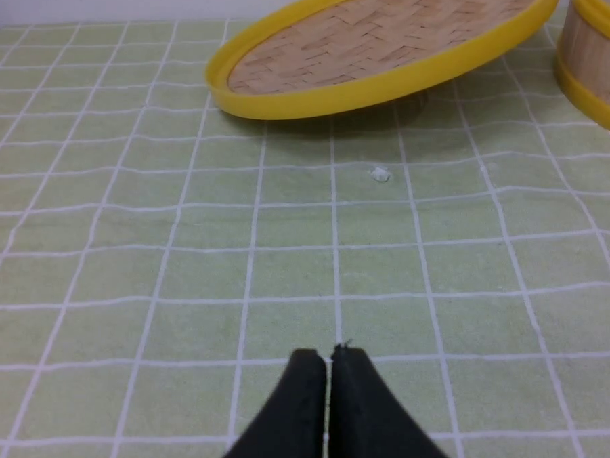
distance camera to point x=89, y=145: 0.435 meters
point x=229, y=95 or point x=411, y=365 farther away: Point x=229, y=95
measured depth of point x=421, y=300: 0.310 meters
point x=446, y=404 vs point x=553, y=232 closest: Point x=446, y=404
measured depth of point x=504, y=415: 0.259 meters
